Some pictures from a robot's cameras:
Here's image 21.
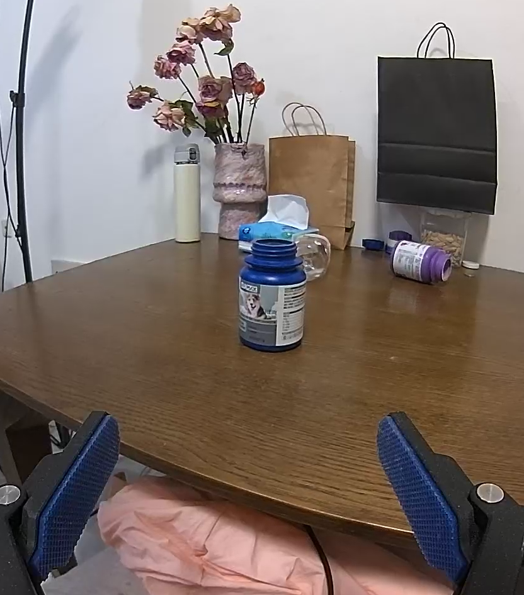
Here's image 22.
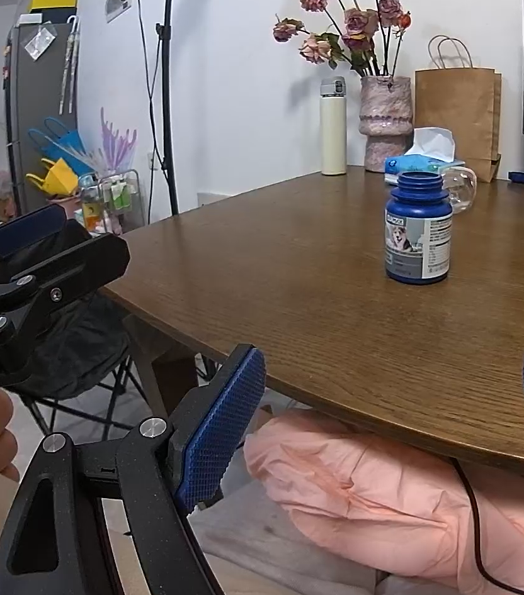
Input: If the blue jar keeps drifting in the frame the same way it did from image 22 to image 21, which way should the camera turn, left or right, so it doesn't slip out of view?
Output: left
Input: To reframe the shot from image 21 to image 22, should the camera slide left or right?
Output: left
